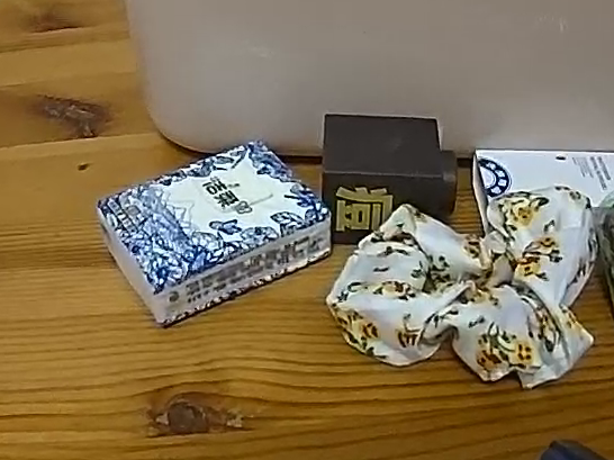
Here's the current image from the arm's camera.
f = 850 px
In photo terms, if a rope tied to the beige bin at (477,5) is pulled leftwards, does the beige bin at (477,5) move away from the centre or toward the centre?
toward the centre

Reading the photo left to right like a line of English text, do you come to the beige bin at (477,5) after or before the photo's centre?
after

